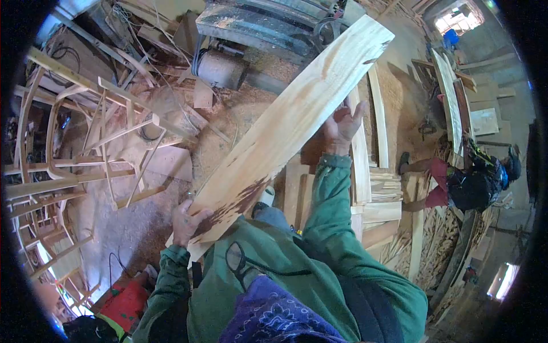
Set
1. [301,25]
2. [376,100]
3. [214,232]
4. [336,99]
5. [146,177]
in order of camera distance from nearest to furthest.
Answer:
1. [336,99]
2. [214,232]
3. [301,25]
4. [146,177]
5. [376,100]

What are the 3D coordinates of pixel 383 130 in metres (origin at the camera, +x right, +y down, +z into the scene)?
(1.048, -0.318, 1.381)

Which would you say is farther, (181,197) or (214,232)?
(181,197)

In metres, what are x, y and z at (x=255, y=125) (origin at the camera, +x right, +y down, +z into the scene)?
(-0.039, -0.098, 0.432)

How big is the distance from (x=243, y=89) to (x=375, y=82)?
4.324 ft

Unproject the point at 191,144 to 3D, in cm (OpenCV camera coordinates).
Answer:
(-61.2, -15.3, 125.0)

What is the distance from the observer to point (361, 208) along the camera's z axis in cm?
101.5

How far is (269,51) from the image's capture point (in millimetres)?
638

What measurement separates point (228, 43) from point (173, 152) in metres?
0.86

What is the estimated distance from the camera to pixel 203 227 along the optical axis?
45.3 centimetres

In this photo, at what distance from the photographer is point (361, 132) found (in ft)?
3.39

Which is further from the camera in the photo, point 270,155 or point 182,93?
point 182,93

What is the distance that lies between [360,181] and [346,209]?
74.1 centimetres

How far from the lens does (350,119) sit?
39.3 centimetres

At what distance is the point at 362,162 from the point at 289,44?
81.0cm

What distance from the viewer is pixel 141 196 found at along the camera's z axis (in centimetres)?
86.0

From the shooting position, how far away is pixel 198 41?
767 millimetres

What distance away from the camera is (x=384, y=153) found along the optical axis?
1.35m

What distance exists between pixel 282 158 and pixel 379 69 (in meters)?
1.81

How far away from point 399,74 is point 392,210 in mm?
1534

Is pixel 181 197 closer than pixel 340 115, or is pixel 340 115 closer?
pixel 340 115

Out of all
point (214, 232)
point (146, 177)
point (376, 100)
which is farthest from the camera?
point (376, 100)

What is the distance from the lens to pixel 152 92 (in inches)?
44.89
